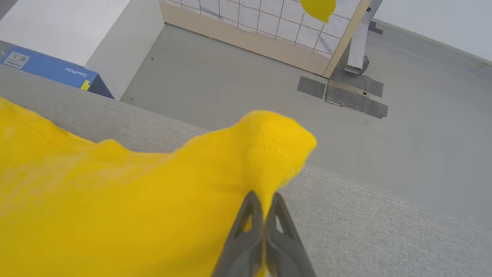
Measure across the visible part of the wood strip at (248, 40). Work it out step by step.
True size ≈ 45.6 cm
Edge pixels: (162, 11), (326, 66)
Size in the image = sqrt((326 - 162)^2 + (66 - 11)^2) = 173 px
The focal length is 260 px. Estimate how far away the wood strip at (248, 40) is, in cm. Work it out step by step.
Depth = focal length * true size / size in the image = 260 * 45.6 / 173 = 68.5 cm
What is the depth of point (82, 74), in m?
0.47
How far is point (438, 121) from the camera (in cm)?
72.4
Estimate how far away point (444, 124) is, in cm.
72.2
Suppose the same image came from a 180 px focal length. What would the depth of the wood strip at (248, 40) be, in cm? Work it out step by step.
Depth = focal length * true size / size in the image = 180 * 45.6 / 173 = 47.4 cm
